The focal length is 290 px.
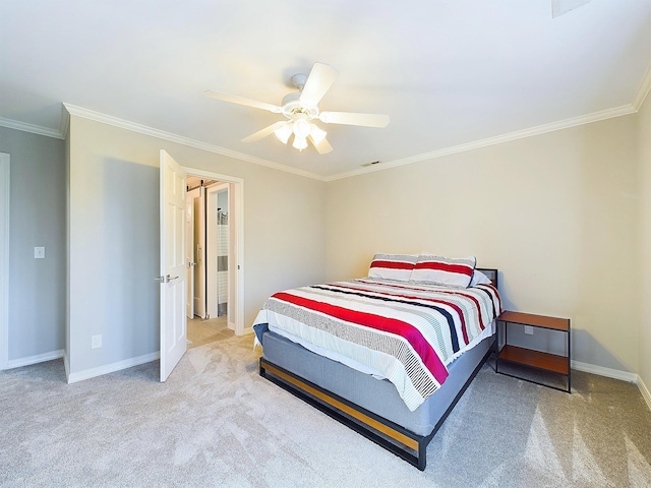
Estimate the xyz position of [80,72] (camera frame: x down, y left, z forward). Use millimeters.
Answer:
(-1211, 1729, 2018)

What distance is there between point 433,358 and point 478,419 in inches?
30.9

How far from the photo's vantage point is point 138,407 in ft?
7.02

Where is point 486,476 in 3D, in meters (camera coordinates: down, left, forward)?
(1.22, -0.85, 1.50)

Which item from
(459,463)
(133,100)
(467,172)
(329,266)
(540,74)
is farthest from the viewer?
(329,266)

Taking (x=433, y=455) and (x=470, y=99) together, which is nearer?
(x=433, y=455)

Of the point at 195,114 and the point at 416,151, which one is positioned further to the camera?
the point at 416,151

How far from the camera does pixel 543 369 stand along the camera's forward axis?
247cm

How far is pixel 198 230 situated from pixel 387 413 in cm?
432

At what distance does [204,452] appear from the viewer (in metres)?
1.68

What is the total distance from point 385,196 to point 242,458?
11.5ft

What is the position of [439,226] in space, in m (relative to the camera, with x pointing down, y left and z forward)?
(-0.23, -1.48, 3.68)

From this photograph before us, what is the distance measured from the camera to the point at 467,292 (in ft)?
8.80

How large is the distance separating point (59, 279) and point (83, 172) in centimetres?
134

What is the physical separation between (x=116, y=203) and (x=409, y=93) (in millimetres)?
2877

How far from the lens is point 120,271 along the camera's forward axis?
282cm

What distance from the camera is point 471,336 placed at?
2.22 metres

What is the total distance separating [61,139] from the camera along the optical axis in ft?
10.3

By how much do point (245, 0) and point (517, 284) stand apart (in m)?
3.43

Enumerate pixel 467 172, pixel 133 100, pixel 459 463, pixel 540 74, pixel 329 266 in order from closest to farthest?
1. pixel 459 463
2. pixel 540 74
3. pixel 133 100
4. pixel 467 172
5. pixel 329 266

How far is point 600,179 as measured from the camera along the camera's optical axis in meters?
2.66

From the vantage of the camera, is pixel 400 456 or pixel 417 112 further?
pixel 417 112

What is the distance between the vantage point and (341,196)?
15.8 feet
